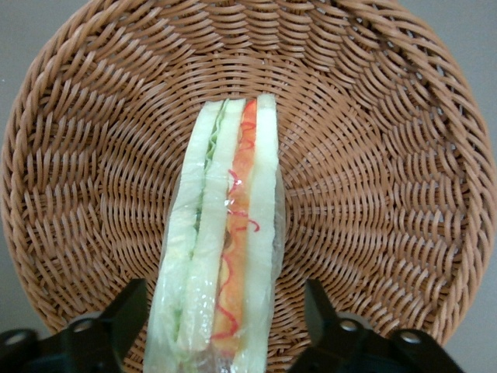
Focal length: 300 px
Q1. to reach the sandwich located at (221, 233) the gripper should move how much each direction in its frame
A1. left by 1 millimeter, up by 37 millimeters, back by 23 millimeters

